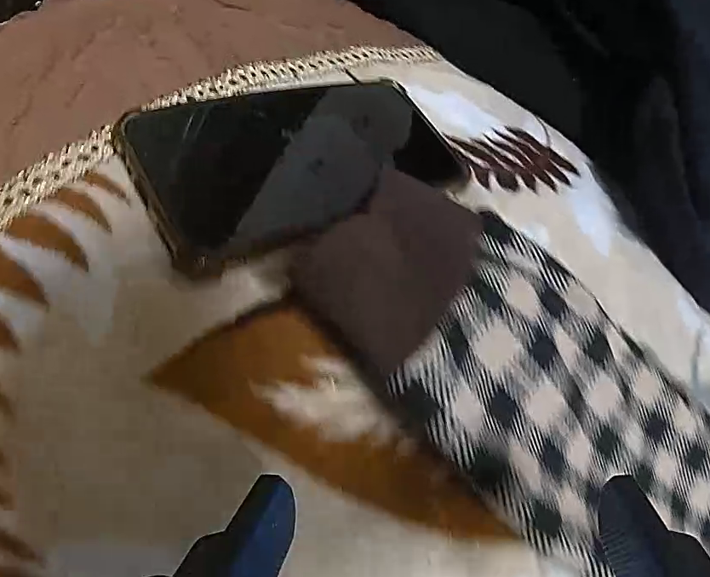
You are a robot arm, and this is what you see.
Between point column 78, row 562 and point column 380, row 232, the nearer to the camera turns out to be point column 78, row 562.
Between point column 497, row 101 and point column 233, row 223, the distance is 22 cm.
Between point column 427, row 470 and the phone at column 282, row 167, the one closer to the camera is point column 427, row 470.
